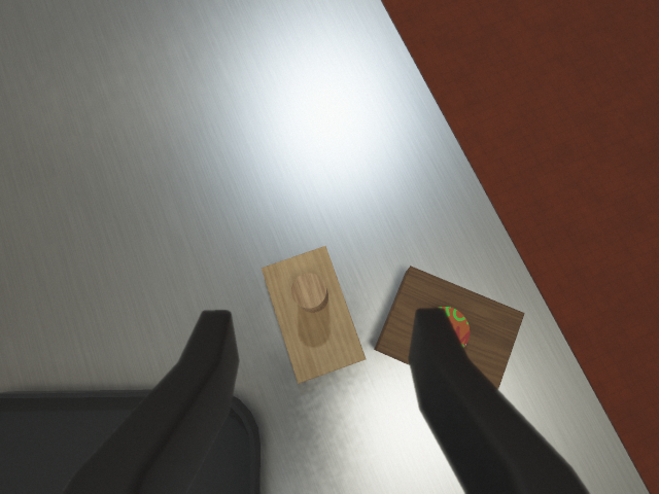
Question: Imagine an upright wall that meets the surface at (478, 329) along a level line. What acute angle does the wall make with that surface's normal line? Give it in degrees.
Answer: 0

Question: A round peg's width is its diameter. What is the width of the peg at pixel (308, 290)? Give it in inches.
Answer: 0.8

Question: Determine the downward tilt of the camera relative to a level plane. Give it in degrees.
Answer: 77

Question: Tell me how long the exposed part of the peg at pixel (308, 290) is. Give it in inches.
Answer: 1.4

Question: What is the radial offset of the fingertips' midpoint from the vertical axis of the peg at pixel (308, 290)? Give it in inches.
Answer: 1.3

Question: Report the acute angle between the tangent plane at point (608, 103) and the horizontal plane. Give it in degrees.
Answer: 0

